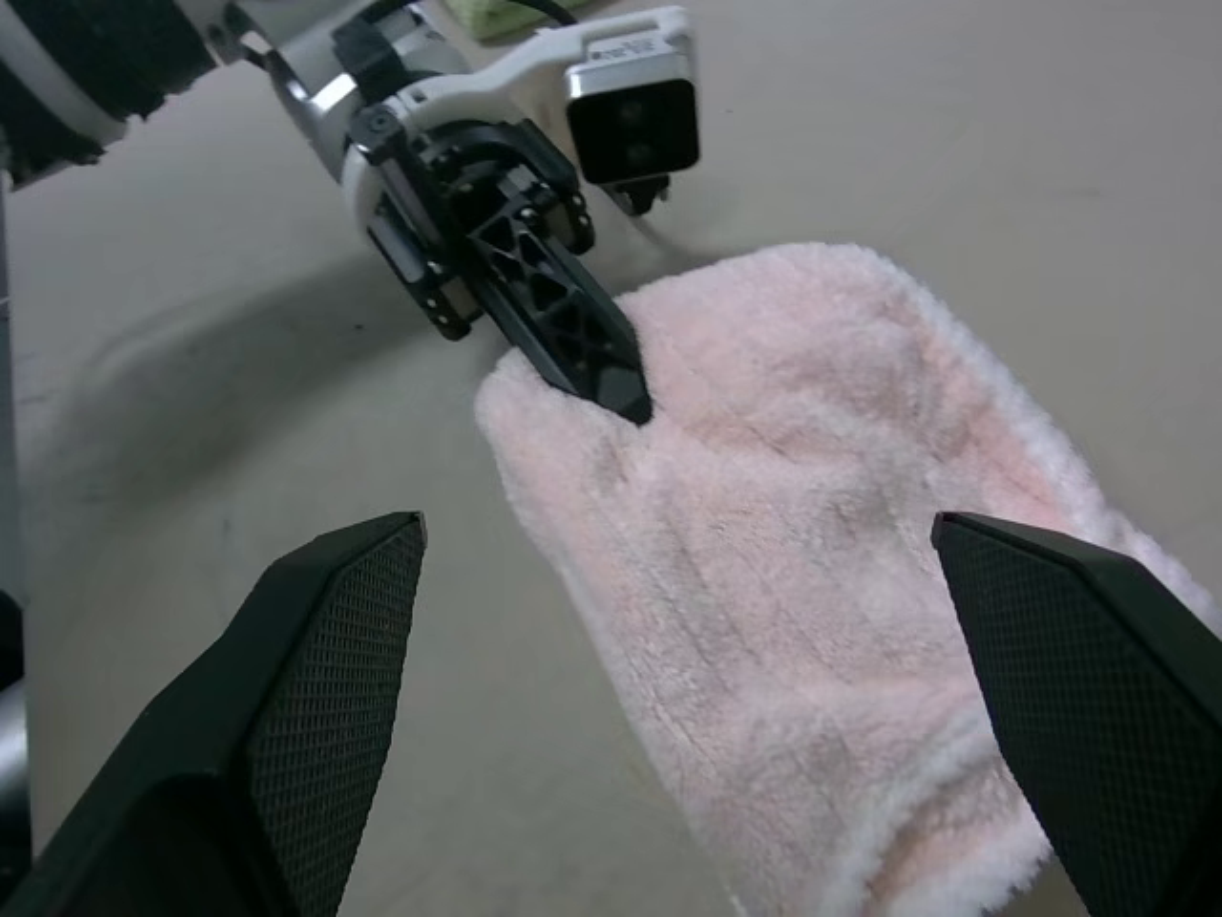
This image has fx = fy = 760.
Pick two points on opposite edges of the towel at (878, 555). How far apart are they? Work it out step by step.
True size ≈ 13.4 cm
Edge pixels: (625, 708), (1069, 441)
Size in pixels = √((1069 - 625)² + (708 - 441)²) = 518 px
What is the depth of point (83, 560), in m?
0.25
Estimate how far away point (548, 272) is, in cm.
20.9
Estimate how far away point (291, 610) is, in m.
0.07
